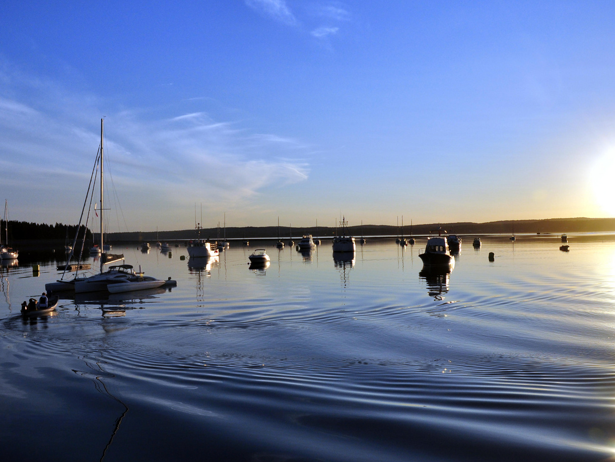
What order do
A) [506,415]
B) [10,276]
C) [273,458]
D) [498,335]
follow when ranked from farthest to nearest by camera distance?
[10,276] → [498,335] → [506,415] → [273,458]

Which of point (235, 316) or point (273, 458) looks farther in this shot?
point (235, 316)

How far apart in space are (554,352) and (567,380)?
16.3 feet

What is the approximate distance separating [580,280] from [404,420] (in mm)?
51311

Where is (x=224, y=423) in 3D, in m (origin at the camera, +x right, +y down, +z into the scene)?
(-1.87, 4.31, 11.18)

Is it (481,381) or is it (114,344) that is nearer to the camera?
(481,381)

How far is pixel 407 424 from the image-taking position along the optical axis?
11214 mm

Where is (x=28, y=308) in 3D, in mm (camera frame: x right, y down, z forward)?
(-16557, 4617, 28990)

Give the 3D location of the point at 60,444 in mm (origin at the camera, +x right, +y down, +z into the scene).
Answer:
(-5034, 4349, 9937)

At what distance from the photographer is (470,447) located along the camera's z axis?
9.92 m

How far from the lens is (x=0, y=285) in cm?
5352

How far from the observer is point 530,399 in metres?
13.3

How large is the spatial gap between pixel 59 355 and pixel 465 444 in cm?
1567

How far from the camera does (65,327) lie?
26.0m

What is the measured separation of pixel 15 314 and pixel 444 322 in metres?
26.0

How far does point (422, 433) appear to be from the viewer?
1067 centimetres

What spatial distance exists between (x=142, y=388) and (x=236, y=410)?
3.73 meters

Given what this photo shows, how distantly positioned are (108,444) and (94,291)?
35.1m

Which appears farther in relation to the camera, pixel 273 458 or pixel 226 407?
pixel 226 407

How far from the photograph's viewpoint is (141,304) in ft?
121

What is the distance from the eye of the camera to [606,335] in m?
24.4

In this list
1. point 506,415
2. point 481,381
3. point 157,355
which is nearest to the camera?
point 506,415

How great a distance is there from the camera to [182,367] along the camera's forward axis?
55.6ft
